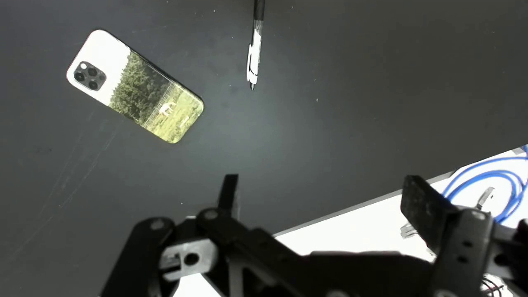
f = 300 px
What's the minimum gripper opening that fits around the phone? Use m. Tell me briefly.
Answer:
Approximately 0.075 m.
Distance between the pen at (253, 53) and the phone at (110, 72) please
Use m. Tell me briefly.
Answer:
approx 0.172 m
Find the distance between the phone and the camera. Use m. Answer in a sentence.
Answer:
The phone sits about 0.356 m away.
